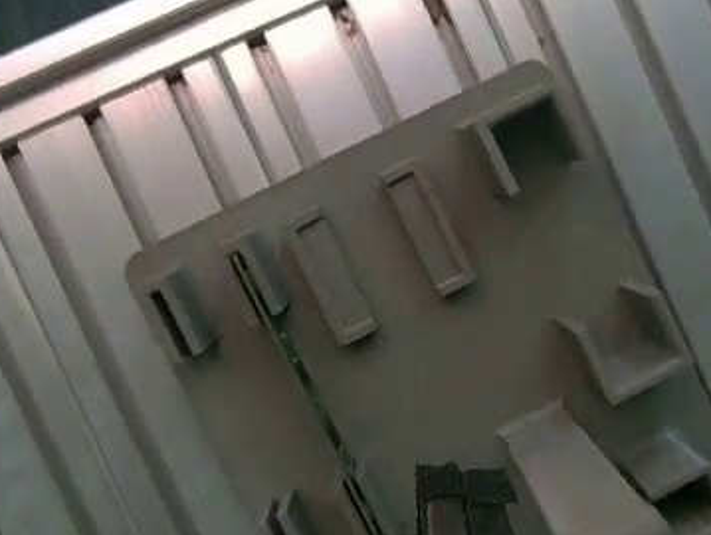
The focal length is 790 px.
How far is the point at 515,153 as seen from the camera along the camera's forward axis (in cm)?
33.9

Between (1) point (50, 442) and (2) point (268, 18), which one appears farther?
(1) point (50, 442)

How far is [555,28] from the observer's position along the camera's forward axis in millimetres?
340

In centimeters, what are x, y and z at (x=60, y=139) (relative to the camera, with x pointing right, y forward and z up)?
(-13.0, 35.3, 5.7)

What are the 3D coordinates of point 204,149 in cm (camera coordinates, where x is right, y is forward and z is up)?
(-6.7, 35.7, 5.4)

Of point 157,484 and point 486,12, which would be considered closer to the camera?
point 486,12

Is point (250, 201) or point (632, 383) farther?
point (250, 201)

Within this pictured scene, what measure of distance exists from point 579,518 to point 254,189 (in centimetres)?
19.3

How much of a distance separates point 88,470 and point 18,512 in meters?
0.036

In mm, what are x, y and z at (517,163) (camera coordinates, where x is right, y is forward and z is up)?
(72, 340, 46)

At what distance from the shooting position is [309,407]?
352mm

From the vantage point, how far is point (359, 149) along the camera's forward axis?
1.119ft

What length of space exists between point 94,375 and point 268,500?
0.313ft

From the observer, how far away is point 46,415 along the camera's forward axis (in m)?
0.366

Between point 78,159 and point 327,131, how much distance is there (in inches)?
4.39

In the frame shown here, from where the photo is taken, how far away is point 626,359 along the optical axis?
33.4cm

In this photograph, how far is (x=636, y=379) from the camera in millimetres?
313

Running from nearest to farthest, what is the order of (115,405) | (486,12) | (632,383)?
(632,383) < (486,12) < (115,405)

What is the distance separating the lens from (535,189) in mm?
341

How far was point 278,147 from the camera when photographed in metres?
0.350

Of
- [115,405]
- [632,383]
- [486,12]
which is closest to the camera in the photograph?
[632,383]

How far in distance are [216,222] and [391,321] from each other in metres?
0.087

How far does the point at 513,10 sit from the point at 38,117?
21.7 centimetres
